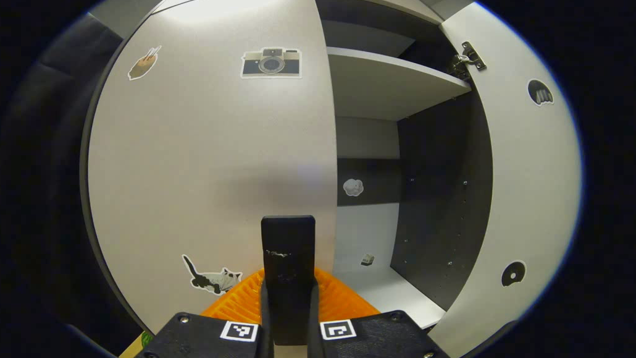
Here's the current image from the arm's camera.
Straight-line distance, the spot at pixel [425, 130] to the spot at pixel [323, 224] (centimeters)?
About 33.8 cm

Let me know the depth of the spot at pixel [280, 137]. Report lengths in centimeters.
About 13.0 cm

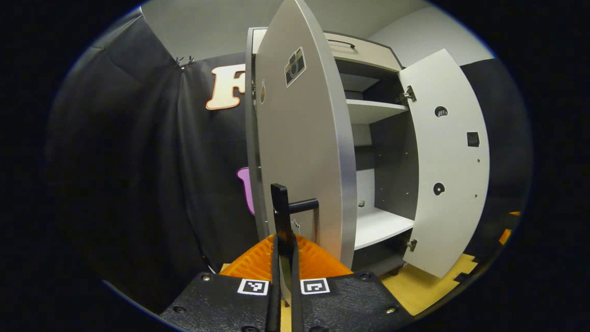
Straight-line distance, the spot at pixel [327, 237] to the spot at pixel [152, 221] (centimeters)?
About 59.9 cm

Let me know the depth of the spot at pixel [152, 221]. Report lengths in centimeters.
About 38.0 cm

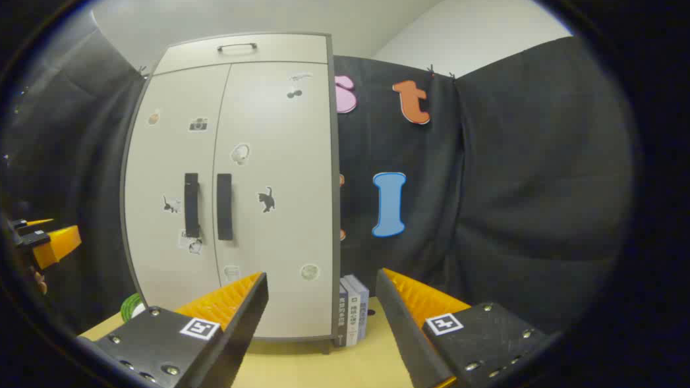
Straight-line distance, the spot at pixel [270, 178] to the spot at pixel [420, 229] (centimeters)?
About 77.0 cm

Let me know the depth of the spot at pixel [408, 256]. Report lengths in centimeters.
About 95.1 cm

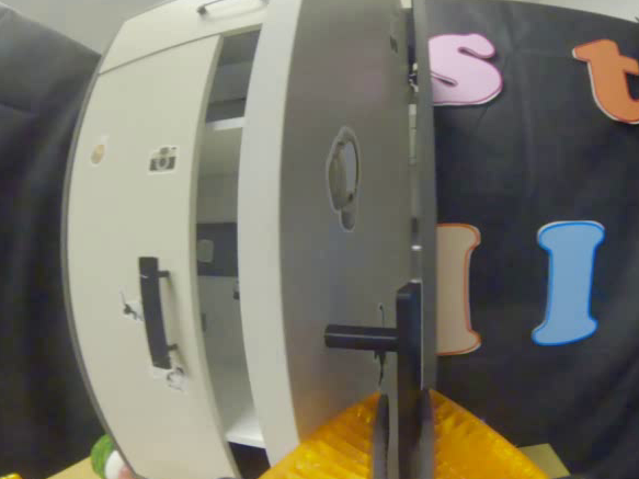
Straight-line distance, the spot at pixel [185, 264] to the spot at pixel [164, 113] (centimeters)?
About 20.6 cm

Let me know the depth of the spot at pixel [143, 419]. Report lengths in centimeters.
About 37.2 cm

